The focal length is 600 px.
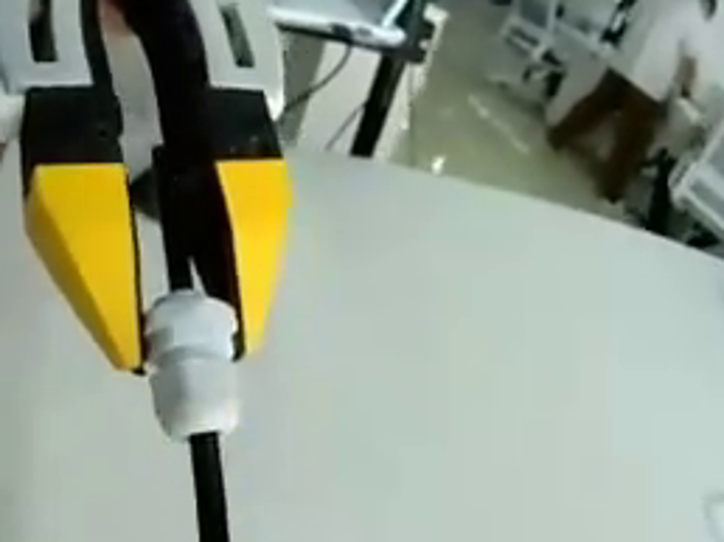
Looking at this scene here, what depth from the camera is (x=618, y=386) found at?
509 millimetres

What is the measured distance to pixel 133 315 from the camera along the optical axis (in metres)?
0.119

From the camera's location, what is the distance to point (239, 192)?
14.1cm

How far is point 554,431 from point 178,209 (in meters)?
0.364

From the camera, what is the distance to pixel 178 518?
0.260 metres

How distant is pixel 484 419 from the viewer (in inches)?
15.83

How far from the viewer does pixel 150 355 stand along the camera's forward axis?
0.122 m

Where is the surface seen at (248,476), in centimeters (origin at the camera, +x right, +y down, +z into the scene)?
(-5.7, 10.7, 29.5)

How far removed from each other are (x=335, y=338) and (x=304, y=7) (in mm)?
334

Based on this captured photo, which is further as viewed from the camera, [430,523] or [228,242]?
[430,523]

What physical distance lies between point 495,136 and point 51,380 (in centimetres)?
360.0

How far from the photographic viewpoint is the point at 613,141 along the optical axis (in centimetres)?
351.8

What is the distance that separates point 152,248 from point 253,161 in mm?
293

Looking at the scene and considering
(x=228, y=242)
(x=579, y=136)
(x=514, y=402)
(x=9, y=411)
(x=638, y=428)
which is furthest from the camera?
(x=579, y=136)

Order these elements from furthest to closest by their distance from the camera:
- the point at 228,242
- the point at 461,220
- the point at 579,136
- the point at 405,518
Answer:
the point at 579,136, the point at 461,220, the point at 405,518, the point at 228,242

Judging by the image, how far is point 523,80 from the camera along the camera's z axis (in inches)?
180.47

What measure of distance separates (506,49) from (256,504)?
198.64 inches

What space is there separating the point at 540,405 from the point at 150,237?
1.056 ft

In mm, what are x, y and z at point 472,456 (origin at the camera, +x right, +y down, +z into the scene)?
(76, 116, 370)

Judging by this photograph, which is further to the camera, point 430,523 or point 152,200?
point 152,200

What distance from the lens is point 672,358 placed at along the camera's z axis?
1.973 feet

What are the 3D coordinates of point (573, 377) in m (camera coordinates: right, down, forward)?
(0.186, 0.084, 0.488)

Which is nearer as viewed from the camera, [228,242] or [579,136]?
[228,242]
